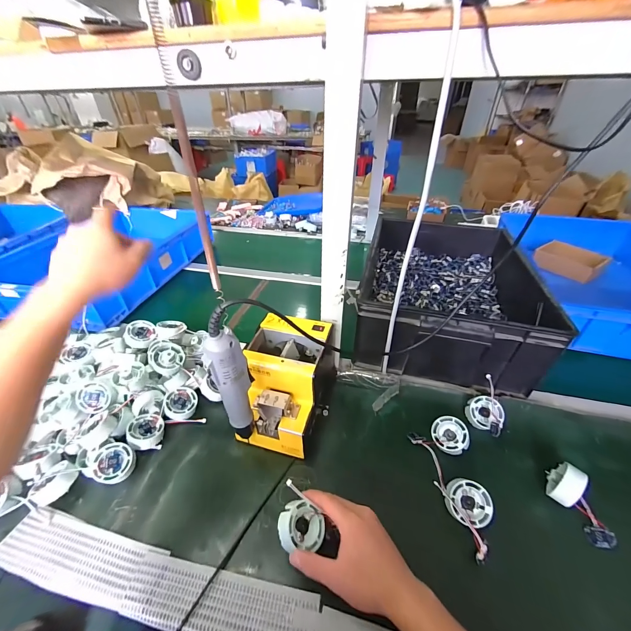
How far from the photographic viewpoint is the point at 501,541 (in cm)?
39.8

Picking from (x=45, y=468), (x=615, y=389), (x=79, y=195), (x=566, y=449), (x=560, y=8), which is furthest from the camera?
(x=615, y=389)

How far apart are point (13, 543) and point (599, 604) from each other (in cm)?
74.4

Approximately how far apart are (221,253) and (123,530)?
1.010 metres

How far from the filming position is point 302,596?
343 millimetres

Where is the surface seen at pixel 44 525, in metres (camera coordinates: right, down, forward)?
(-0.375, 0.291, 0.405)

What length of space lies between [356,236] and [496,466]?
3.057 feet

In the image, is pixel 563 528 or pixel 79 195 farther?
pixel 79 195

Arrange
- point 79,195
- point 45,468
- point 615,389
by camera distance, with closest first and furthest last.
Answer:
point 45,468 → point 79,195 → point 615,389

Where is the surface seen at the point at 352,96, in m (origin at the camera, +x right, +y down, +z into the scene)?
(0.043, -0.252, 0.337)

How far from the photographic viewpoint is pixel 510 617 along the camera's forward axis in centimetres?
33.7

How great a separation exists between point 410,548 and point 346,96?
59.8 centimetres

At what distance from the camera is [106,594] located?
0.344m

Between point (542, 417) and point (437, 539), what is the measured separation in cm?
29.5

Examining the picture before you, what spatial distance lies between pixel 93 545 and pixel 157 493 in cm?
8.5

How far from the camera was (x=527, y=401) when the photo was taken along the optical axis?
0.545 meters

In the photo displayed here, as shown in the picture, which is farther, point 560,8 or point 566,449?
point 566,449

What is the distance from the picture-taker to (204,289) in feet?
3.656

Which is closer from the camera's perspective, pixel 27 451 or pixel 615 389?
pixel 27 451

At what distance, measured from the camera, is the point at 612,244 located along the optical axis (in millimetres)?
995

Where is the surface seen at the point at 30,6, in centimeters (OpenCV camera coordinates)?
(-76.3, -82.9, 78.4)

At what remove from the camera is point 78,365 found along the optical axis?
21.78 inches

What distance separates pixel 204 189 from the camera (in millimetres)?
2504
